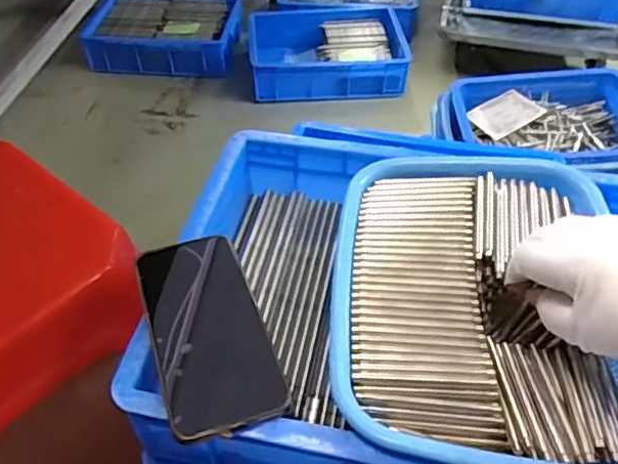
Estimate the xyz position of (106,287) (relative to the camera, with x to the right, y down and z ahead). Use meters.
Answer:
(-0.179, 0.049, 0.517)

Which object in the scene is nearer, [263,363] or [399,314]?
[263,363]

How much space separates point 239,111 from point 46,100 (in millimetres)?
523

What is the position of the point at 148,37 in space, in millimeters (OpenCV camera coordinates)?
(-436, -528, 1605)

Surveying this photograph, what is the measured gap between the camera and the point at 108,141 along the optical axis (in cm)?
139.5

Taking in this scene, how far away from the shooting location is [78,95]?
5.117 feet

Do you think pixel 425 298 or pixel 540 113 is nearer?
pixel 425 298

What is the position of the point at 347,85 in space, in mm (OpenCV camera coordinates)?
(95, -366, 1495)

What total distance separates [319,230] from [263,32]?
1.184m

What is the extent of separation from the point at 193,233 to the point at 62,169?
923 mm

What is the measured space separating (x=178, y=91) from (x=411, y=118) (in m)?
0.625

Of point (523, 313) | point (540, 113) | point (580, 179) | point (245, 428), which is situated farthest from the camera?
point (540, 113)

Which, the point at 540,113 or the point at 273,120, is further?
the point at 273,120

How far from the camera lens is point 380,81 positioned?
1.493 m

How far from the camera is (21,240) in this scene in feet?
1.802

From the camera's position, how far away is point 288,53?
1.654 metres

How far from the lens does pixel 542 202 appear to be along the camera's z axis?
1.672 ft

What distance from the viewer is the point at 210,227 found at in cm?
49.6

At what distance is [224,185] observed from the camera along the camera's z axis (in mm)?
527

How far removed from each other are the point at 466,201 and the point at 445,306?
0.116 m

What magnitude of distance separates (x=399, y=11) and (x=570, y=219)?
1.377m

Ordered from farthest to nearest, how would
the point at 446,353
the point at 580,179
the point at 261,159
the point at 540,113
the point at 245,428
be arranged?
the point at 540,113 → the point at 261,159 → the point at 580,179 → the point at 446,353 → the point at 245,428

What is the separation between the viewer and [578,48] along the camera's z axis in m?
1.447
